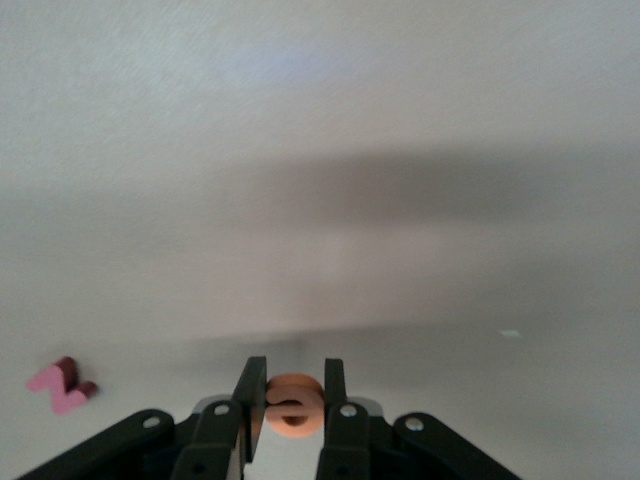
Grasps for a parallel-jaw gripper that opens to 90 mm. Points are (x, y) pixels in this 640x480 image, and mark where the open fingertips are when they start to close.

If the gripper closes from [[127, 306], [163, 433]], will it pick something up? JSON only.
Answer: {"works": false, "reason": "misses"}

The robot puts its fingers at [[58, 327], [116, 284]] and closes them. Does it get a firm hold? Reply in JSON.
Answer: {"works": false, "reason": "misses"}

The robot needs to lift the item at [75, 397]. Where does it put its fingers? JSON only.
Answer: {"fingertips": [[35, 400], [97, 362]]}

